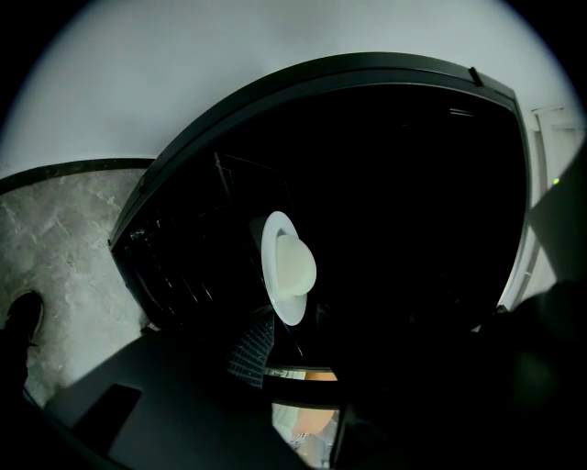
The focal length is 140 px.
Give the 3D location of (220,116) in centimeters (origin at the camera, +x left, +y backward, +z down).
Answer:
(5.9, -8.1, -9.5)

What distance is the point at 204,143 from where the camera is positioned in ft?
0.299

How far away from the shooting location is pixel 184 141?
91mm

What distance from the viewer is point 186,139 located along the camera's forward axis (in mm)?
90

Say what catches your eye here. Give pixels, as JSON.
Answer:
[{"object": "plate", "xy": [292, 310]}]

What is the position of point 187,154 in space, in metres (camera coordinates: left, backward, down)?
(0.097, -0.096, -0.074)

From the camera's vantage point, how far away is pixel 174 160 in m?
0.098

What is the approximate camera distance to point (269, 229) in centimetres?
14.7

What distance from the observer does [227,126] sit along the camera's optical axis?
0.084 meters

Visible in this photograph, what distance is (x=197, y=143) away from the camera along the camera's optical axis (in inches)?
3.60

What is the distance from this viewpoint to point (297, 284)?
0.521ft
